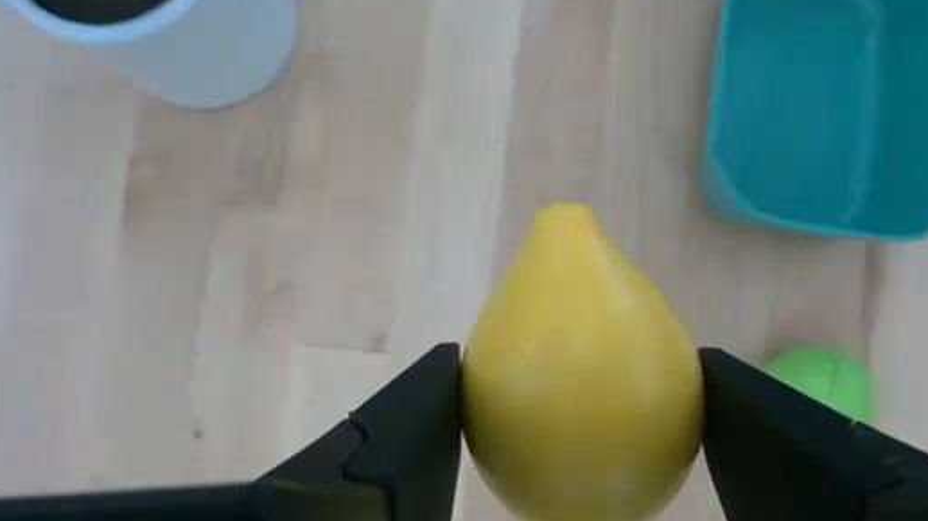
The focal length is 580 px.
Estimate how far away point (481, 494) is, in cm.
28.1
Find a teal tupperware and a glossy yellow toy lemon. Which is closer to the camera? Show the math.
Teal tupperware: pixel (840, 132), depth ≈ 29.4 cm
Glossy yellow toy lemon: pixel (580, 363), depth ≈ 8.8 cm
Compare the depths: 8.8 < 29.4
Closer to the camera: glossy yellow toy lemon
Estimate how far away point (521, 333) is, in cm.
9.1
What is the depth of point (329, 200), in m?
0.288
